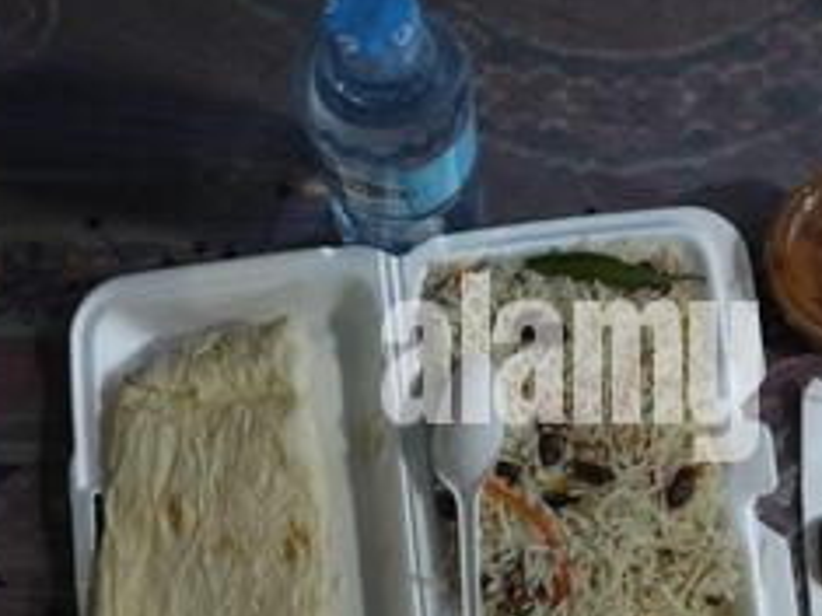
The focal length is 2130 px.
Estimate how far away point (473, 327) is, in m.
0.849
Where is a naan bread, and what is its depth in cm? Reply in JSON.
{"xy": [222, 544], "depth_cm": 83.0}
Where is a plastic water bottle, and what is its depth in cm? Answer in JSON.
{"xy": [393, 113], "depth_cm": 79.7}
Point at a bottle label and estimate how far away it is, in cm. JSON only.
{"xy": [407, 183], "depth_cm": 80.6}
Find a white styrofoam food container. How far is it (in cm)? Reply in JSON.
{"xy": [407, 523], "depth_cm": 84.1}
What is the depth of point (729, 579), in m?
0.834
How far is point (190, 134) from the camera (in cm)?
90.4
